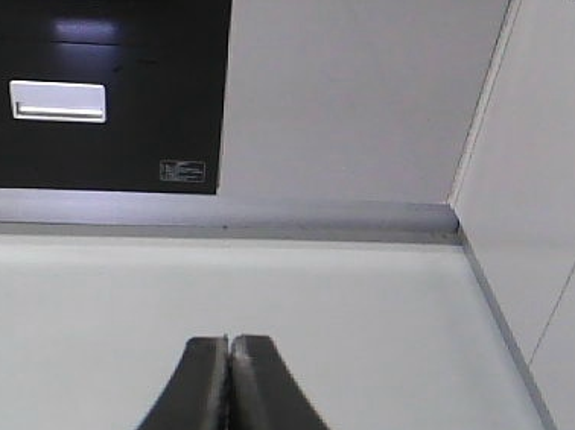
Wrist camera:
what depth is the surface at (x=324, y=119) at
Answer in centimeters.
141.8 cm
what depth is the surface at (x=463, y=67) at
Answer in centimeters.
137.8 cm
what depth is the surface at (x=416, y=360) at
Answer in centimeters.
134.4 cm
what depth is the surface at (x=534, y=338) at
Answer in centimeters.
123.1 cm
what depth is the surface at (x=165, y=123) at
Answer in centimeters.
138.7 cm
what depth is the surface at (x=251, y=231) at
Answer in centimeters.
157.9 cm
